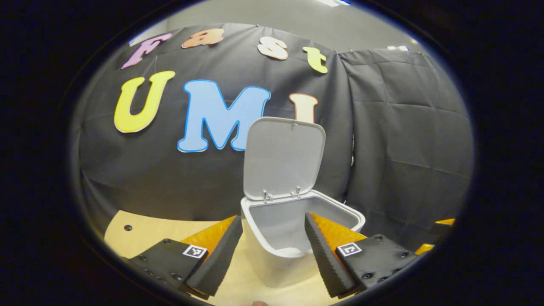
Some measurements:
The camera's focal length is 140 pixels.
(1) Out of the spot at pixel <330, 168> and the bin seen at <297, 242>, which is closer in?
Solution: The bin seen at <297, 242>.
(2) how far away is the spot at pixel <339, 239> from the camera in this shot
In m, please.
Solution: ~0.079 meters.
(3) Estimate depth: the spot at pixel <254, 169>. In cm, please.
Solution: ~31.1 centimeters.
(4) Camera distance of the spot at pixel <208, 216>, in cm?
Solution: ~57.4 centimeters.
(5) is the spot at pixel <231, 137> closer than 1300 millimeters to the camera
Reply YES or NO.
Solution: YES.
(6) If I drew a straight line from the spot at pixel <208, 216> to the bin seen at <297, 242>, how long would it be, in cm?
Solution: ~45.0 centimeters.
